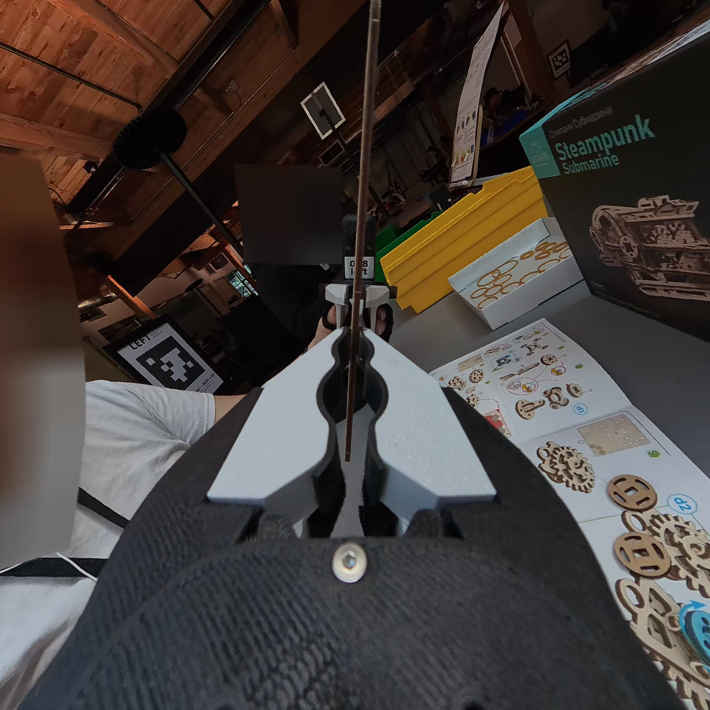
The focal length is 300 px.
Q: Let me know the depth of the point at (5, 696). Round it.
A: roughly 22cm
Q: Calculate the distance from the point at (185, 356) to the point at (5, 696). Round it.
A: roughly 83cm
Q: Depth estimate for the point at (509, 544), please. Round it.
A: roughly 6cm
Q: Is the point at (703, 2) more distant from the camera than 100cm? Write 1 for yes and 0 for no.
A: 1
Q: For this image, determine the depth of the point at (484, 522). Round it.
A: roughly 6cm
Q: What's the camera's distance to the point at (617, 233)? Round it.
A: roughly 21cm
